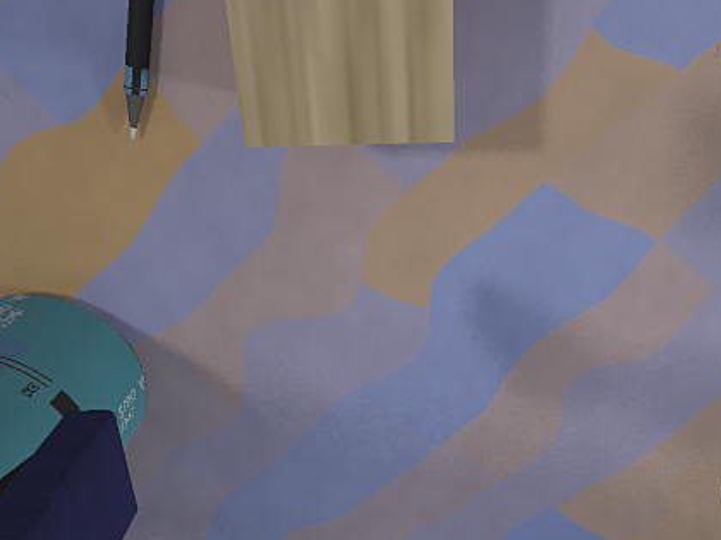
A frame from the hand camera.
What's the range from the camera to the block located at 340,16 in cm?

The camera is separated from the block located at 340,16 by 15.9 cm.

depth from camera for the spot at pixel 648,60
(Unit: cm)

In this image, the depth of the spot at pixel 648,60 is roughly 22.1 cm.

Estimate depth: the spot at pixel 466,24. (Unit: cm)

From the lens, the spot at pixel 466,24 is about 22.2 cm away.

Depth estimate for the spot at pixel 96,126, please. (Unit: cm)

Along the camera's viewing axis, the spot at pixel 96,126 is 24.4 cm out.

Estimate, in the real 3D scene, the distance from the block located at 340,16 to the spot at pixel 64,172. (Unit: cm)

A straight line from the block located at 340,16 to the spot at pixel 64,172 would be 13.5 cm long.

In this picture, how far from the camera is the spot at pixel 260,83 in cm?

The camera is separated from the spot at pixel 260,83 by 16.6 cm.

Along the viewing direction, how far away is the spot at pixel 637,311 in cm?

The camera sees the spot at pixel 637,311 at a depth of 25.4 cm.

